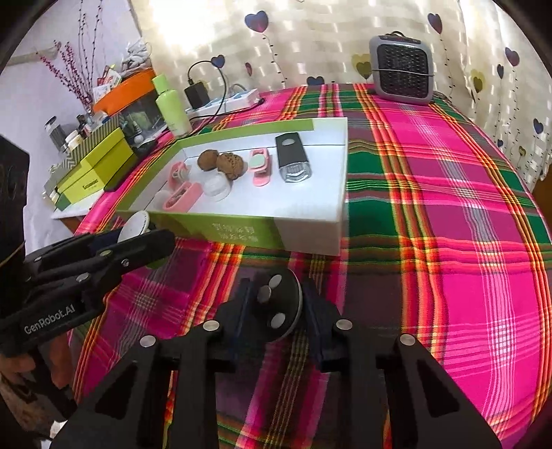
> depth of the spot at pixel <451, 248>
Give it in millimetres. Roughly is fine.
About 112 millimetres
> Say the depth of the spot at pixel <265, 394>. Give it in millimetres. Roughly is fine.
About 92 millimetres
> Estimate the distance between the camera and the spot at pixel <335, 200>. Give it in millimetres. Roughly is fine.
About 167 millimetres
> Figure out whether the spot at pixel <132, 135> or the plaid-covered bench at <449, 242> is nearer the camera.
The plaid-covered bench at <449, 242>
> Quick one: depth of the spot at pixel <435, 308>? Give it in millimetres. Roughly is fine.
About 93 millimetres
